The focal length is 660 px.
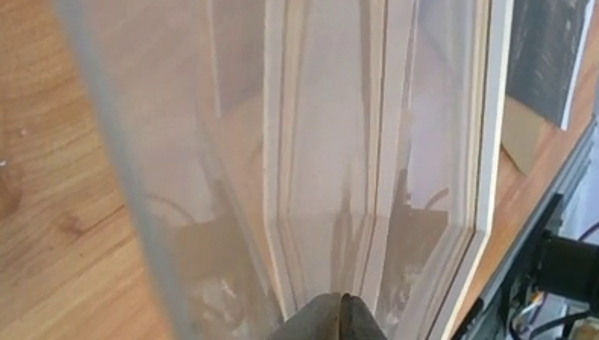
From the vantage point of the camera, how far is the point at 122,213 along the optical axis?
18.4 cm

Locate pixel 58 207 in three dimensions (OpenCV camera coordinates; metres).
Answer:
(-0.060, 0.010, 0.166)

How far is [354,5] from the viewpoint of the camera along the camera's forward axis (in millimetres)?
271

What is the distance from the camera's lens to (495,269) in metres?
0.571

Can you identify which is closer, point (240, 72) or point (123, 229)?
point (123, 229)

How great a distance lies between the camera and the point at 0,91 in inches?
5.81

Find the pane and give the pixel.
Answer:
(344, 87)

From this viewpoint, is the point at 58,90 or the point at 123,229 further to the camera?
the point at 123,229

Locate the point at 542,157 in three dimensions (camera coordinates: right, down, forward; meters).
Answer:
(0.240, -0.012, 0.640)

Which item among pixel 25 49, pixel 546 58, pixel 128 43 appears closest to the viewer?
pixel 25 49

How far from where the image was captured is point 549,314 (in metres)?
0.711

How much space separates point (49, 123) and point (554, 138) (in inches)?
23.76

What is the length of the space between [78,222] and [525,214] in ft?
1.736

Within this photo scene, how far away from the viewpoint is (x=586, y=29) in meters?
0.673

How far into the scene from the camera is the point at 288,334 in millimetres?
110

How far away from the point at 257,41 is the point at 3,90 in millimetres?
93

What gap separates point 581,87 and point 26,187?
718mm

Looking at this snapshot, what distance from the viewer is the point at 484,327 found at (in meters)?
0.577
